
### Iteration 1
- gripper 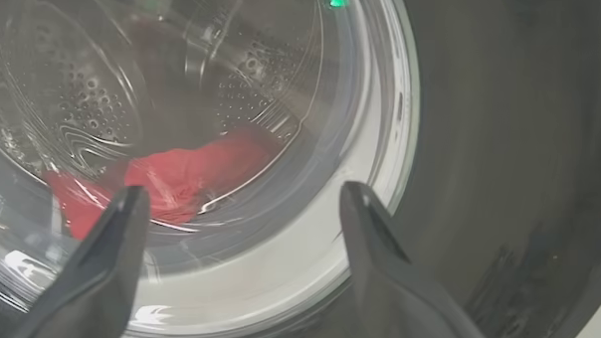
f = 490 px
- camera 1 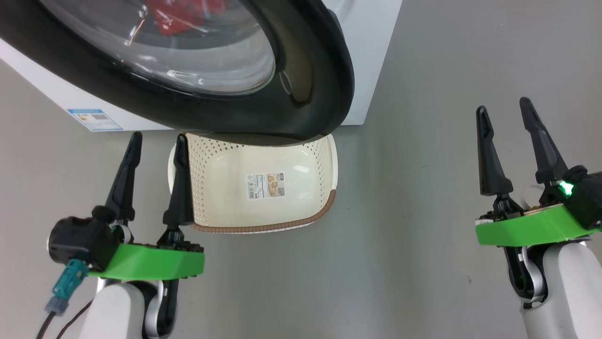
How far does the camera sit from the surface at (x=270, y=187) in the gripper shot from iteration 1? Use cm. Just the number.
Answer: 39.1

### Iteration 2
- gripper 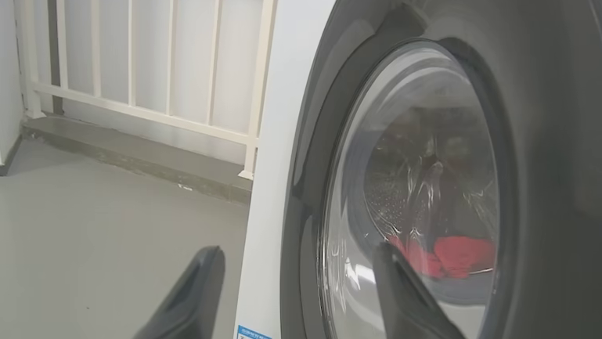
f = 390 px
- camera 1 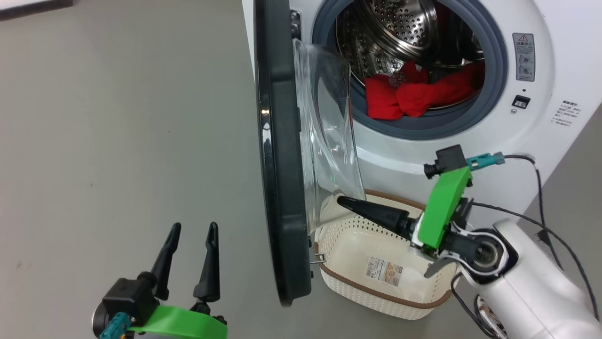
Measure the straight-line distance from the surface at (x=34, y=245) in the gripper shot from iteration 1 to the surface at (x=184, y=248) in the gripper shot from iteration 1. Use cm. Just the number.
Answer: 11.1
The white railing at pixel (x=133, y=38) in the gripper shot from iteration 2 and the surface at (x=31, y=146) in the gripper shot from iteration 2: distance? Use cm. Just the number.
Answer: 74.0
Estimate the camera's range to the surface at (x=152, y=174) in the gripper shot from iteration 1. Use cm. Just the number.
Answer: 39.8
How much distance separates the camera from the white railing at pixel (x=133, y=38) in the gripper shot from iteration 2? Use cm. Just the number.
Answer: 129.0
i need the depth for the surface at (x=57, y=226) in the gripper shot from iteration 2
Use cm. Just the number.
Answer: 106.1
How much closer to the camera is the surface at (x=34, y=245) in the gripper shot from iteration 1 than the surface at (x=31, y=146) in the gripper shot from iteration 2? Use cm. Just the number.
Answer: 125.6
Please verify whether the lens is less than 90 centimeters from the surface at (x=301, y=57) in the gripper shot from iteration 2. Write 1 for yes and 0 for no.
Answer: 1
